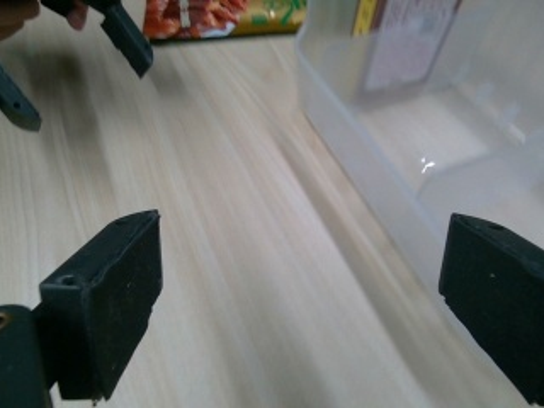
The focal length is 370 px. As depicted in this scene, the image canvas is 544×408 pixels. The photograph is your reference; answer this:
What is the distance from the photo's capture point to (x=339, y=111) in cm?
20.0

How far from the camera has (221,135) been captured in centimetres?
25.6

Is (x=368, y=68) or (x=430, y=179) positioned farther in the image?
(x=368, y=68)

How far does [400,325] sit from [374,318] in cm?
1.3

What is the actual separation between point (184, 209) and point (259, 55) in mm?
160

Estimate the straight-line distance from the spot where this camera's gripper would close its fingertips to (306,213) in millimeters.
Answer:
109

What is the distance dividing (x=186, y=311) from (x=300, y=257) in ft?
0.218

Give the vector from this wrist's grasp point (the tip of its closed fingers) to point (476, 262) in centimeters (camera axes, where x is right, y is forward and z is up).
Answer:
(4.1, -2.6, -0.7)

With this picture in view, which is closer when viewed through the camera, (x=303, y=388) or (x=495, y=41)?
(x=303, y=388)

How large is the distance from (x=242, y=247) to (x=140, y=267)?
127mm

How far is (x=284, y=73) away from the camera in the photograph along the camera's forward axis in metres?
0.294

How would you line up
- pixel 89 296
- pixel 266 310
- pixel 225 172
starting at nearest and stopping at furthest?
pixel 89 296
pixel 266 310
pixel 225 172

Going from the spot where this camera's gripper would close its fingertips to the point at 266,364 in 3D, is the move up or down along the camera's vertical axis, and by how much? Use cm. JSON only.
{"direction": "down", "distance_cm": 6.9}

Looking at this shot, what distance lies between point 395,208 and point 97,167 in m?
0.185

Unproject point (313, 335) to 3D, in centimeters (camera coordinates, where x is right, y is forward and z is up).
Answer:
(2.0, 18.1, -6.4)

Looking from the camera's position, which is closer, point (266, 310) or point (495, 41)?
point (266, 310)

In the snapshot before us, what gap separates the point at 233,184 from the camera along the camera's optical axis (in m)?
0.231

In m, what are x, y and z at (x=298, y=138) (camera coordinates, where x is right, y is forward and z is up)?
(0.018, 0.254, 0.045)

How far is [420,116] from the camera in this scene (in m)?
0.268

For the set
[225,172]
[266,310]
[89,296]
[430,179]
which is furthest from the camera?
[225,172]

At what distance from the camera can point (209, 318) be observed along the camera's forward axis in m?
0.184

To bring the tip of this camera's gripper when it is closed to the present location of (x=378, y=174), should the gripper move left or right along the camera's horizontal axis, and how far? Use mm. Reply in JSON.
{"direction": "right", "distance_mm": 47}

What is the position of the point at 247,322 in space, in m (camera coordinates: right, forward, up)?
(-0.012, 0.184, -0.059)

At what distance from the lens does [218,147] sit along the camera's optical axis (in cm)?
24.9

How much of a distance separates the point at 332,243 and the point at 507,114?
0.164m

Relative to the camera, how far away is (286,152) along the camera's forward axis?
0.247 meters

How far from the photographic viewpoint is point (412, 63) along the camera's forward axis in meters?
0.251
